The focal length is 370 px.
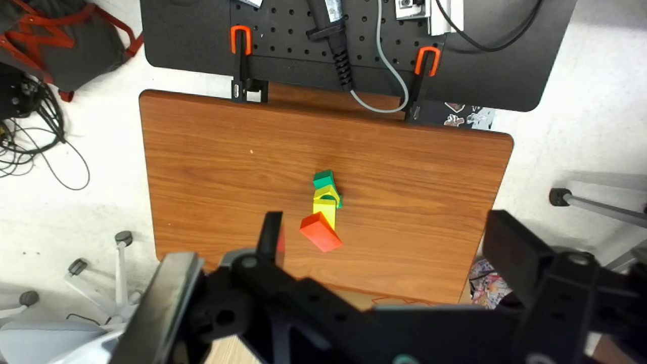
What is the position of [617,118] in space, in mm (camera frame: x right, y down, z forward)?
(1004, -223, 1274)

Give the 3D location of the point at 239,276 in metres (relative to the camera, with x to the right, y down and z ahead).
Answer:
(-0.025, 0.027, 0.107)

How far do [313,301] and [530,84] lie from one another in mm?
554

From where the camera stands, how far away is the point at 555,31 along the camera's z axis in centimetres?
49.4

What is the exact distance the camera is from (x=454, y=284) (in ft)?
2.252

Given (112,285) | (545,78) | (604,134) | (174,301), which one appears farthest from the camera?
(112,285)

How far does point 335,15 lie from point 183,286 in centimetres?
47.4

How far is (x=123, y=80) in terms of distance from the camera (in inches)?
54.71

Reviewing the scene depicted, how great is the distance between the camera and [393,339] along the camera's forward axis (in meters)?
0.074

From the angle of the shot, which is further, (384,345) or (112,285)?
(112,285)

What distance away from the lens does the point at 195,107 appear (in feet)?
1.951

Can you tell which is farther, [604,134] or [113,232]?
[113,232]

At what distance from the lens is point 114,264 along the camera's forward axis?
6.065 ft

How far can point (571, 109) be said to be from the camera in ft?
4.196

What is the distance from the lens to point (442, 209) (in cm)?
62.2

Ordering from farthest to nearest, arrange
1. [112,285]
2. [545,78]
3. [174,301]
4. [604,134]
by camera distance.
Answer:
[112,285], [604,134], [545,78], [174,301]

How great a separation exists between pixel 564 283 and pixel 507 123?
138.5 centimetres

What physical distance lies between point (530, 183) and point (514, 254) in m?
1.470

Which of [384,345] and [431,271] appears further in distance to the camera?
[431,271]

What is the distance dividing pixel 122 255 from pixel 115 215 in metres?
0.185

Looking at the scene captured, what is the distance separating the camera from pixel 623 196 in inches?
54.91

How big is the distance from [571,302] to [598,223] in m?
1.707

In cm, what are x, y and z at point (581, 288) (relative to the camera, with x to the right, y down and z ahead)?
(6.6, 2.7, 9.5)
